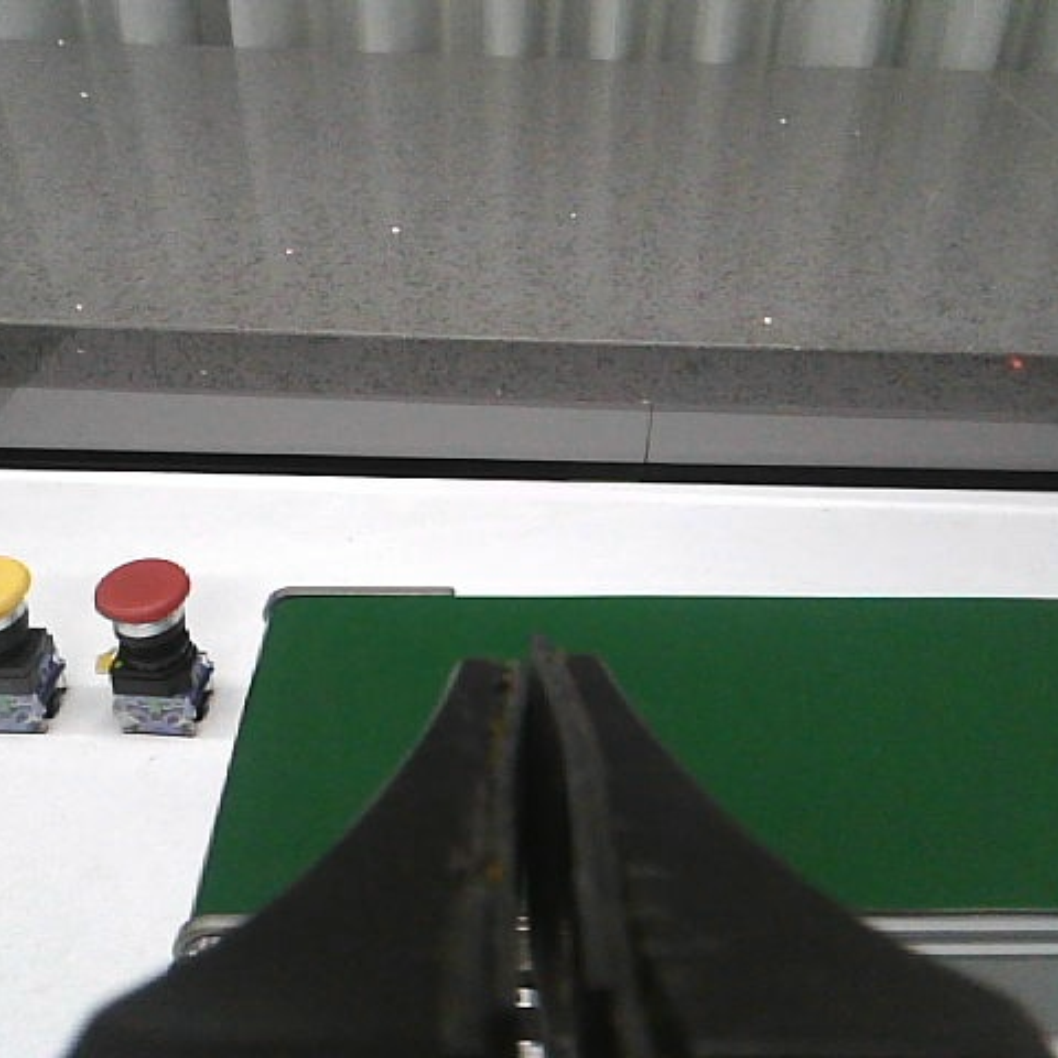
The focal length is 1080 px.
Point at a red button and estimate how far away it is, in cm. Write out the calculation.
Position in the image: (146, 589)
Edge pixels: (95, 590), (188, 590)
Span in the image = 188 - 95 = 93 px
True span: about 3.7 cm
Distance from the camera = focal length * true span / span in the image = 1080 * 3.7 / 93 = 43.0 cm
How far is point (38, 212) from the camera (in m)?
0.733
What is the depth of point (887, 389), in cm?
61.0
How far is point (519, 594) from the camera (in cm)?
56.9
